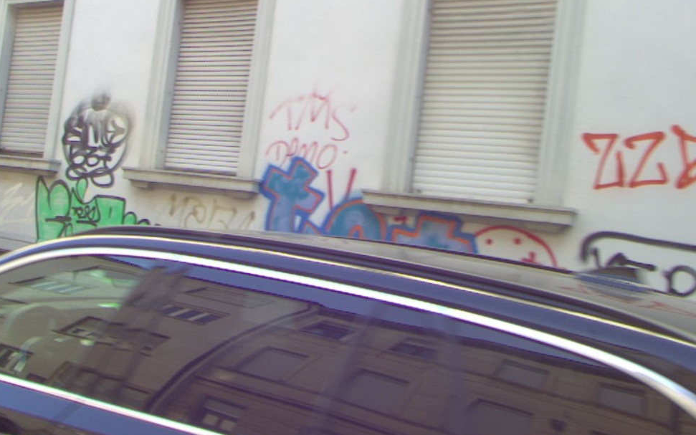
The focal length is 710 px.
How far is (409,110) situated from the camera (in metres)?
5.91

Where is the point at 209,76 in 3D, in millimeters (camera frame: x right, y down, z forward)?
(-1413, -1388, 7121)

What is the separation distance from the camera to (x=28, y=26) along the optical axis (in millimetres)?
8459

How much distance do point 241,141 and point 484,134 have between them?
234 cm

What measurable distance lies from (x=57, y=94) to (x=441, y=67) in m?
4.56

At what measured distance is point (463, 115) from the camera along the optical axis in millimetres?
5859

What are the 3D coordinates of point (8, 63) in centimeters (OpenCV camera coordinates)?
(-424, -186, 854)

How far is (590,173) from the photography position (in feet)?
17.3

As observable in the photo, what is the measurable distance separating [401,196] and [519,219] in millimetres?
922

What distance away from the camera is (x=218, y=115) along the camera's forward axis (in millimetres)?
7005

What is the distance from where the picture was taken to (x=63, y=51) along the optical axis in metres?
7.90

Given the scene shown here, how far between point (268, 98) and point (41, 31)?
143 inches

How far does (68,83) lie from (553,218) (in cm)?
557

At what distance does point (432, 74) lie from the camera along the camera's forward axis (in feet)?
19.8

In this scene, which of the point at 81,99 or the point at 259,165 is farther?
the point at 81,99

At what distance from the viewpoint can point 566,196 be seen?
534 cm

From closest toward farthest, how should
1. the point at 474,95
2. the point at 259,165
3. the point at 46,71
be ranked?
the point at 474,95
the point at 259,165
the point at 46,71

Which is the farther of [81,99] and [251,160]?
[81,99]

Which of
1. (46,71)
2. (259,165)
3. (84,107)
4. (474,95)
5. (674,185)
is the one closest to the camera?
(674,185)

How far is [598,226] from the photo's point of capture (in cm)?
524

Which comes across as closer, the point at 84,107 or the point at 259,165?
the point at 259,165

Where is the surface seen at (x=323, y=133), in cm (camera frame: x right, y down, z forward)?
(-23, -72, 630)

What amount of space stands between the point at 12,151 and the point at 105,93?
5.86ft
